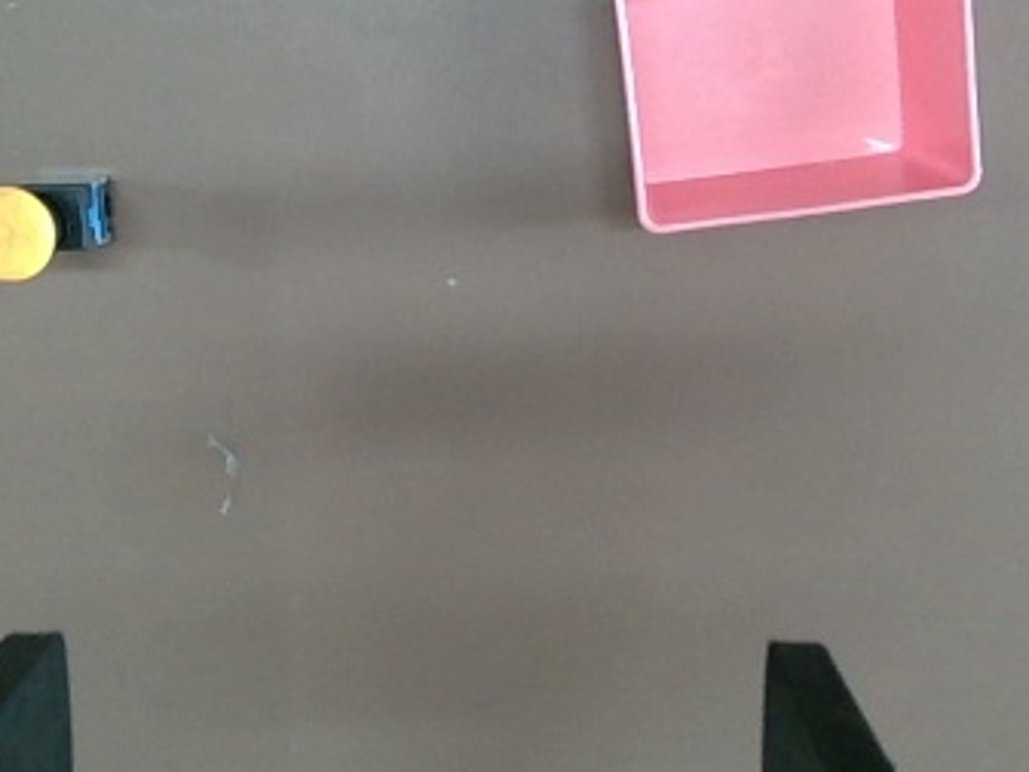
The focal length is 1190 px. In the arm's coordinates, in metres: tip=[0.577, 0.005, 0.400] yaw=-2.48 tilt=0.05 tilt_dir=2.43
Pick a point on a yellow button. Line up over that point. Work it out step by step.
Yellow button: at (16, 234)
Where the gripper would land: (466, 224)
Gap right in the picture ≈ -0.182 m
Gap up in the picture ≈ 0.011 m
Picture right, in the arm's axes = (cos(yaw), sin(yaw)) = (cos(-2.48), sin(-2.48)) = (-0.789, -0.614)
Picture up, in the arm's axes = (-sin(yaw), cos(yaw)) = (0.614, -0.789)
Move = gap right × picture right + gap up × picture up = -0.182 × (-0.789, -0.614) + 0.011 × (0.614, -0.789) = (0.150, 0.103) m
Goal = tip + move = (0.577, 0.005) + (0.150, 0.103) = (0.727, 0.108) m
Length of the move = √(0.150² + 0.103²) = 0.182 m
Lined up before moving (within 0.02 m)? 0.182 ≥ 0.02, so no
